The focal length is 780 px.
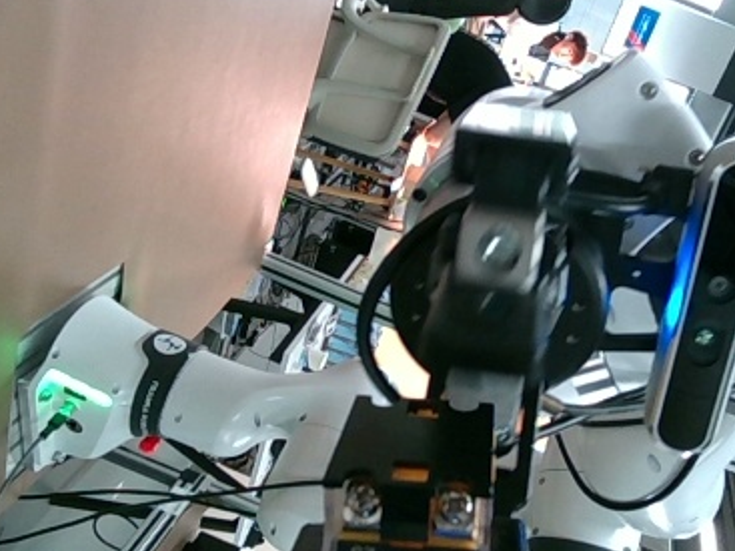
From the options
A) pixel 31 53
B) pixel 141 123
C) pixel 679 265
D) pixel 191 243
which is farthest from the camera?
pixel 191 243

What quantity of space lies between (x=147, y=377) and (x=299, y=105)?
71.0 cm

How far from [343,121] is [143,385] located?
1.36 metres

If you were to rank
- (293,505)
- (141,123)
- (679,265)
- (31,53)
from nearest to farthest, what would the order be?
(679,265) < (31,53) < (293,505) < (141,123)

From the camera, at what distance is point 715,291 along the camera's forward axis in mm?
227

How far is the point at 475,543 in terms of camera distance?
4.90 inches

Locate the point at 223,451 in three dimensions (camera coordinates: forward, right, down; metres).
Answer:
(0.944, -0.167, 0.208)

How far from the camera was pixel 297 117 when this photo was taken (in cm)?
148.8

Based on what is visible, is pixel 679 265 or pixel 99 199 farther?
pixel 99 199

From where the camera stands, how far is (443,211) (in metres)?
0.22

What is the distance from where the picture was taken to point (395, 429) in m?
0.15

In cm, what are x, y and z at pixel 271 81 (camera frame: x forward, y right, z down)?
(128.5, -15.3, -31.5)

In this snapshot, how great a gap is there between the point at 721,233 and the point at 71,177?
0.74m

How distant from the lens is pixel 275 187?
154.3cm

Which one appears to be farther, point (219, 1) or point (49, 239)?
point (219, 1)

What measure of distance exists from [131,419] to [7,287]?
214 mm

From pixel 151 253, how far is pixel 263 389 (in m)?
0.29

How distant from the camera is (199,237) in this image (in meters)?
1.25

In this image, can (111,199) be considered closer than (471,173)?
No

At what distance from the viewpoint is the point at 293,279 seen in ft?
5.35

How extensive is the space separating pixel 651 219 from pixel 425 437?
0.14 meters

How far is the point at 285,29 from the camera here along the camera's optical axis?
4.097ft

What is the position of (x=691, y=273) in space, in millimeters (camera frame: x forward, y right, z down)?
(226, 98, -1)
